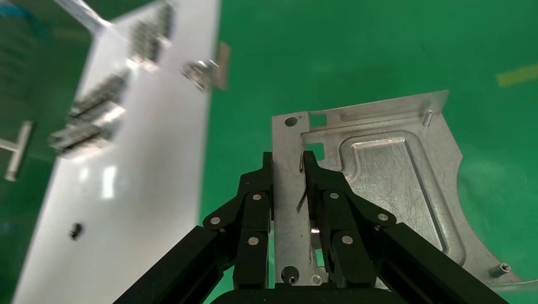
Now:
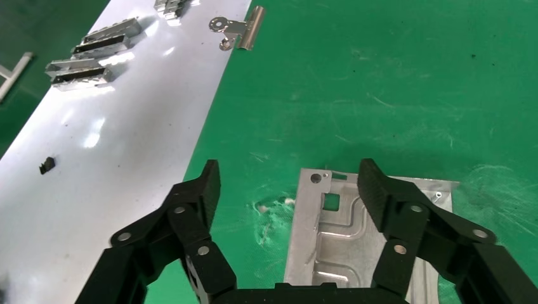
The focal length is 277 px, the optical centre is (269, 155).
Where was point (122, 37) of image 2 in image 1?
[110, 96]
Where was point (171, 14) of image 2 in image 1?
[148, 62]
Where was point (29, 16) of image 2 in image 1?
[20, 87]
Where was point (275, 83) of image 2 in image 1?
[254, 115]
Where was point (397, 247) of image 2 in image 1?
on the gripper
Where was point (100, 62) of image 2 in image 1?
[96, 123]
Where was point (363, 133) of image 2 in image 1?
hidden
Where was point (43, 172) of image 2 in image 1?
[73, 238]
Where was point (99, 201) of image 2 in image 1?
[129, 252]
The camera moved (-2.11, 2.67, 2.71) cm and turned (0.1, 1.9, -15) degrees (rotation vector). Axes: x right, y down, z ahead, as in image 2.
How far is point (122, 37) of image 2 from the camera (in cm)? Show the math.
In image 1: (110, 96)
Lens distortion: small
Without the rotation = (110, 96) rotated by (-0.1, -1.9, 15) degrees = (119, 54)
Disparity in y = 54 - 37 = 17 px
Pixels from centre = 54 - 155 = -101 px
Depth = (focal length × move down - pixels from centre × move ahead) / disparity = (277 × 2.67 - (-101) × 2.71) / 17 = (739.59 - (-273.71)) / 17 = 1013.3 / 17 = 59.6 cm
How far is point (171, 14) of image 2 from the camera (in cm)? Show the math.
In image 1: (148, 62)
Lens distortion: small
Without the rotation = (148, 62) rotated by (-0.1, -1.9, 15) degrees = (166, 32)
Disparity in y = 32 - 14 = 18 px
Pixels from centre = 32 - 155 = -123 px
Depth = (focal length × move down - pixels from centre × move ahead) / disparity = (277 × 2.67 - (-123) × 2.71) / 18 = (739.59 - (-333.33)) / 18 = 1072.92 / 18 = 59.6 cm
